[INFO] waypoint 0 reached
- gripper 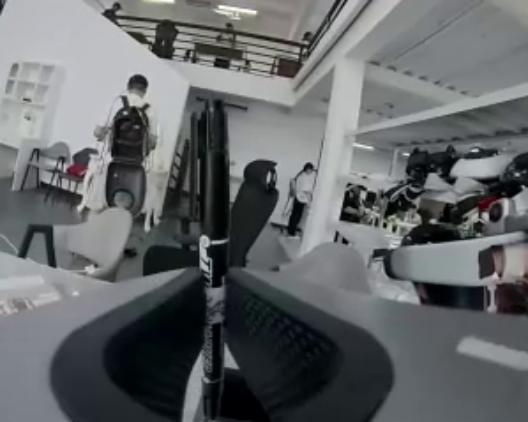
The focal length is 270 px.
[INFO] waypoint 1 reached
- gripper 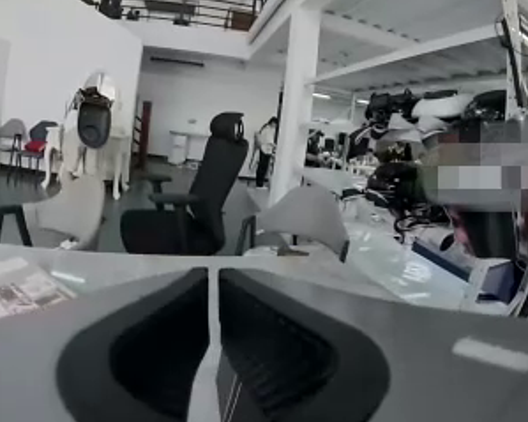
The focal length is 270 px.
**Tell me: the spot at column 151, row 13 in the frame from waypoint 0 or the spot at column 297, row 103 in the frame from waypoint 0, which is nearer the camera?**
Of the spot at column 151, row 13 in the frame from waypoint 0 and the spot at column 297, row 103 in the frame from waypoint 0, the shallower in depth is the spot at column 297, row 103 in the frame from waypoint 0.

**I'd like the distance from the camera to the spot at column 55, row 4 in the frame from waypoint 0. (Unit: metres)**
The camera sees the spot at column 55, row 4 in the frame from waypoint 0 at a depth of 2.65 m.

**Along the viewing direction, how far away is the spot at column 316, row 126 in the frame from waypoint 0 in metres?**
In camera coordinates, the spot at column 316, row 126 in the frame from waypoint 0 has a depth of 5.57 m.

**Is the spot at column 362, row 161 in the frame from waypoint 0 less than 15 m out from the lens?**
Yes

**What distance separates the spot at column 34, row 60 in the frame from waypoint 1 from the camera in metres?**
Looking through the camera, the spot at column 34, row 60 in the frame from waypoint 1 is about 2.38 m away.

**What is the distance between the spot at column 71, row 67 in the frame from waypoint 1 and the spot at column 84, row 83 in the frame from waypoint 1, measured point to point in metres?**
Straight-line distance, the spot at column 71, row 67 in the frame from waypoint 1 to the spot at column 84, row 83 in the frame from waypoint 1: 0.30 m.

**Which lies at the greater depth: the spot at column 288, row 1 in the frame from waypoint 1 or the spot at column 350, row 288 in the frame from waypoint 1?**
Of the spot at column 288, row 1 in the frame from waypoint 1 and the spot at column 350, row 288 in the frame from waypoint 1, the more remote from the camera is the spot at column 288, row 1 in the frame from waypoint 1.

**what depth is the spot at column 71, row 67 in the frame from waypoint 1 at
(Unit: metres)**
The distance from the camera to the spot at column 71, row 67 in the frame from waypoint 1 is 2.61 m.

